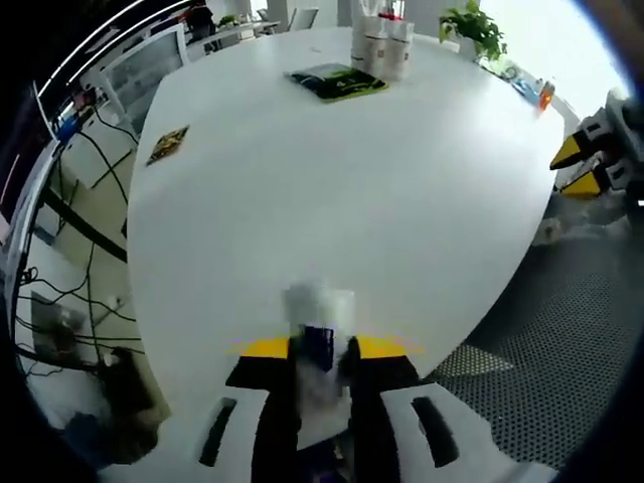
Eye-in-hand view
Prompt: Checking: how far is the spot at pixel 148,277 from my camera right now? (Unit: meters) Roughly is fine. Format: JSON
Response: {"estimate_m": 0.14}

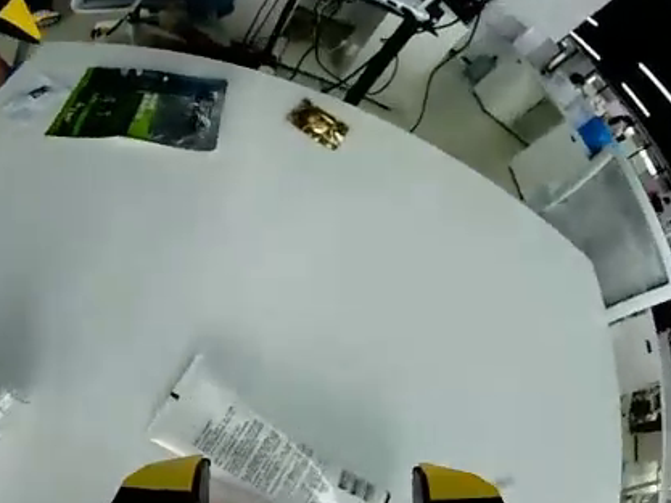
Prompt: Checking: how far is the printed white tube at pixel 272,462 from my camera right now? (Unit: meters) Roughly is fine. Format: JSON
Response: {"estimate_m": 0.17}

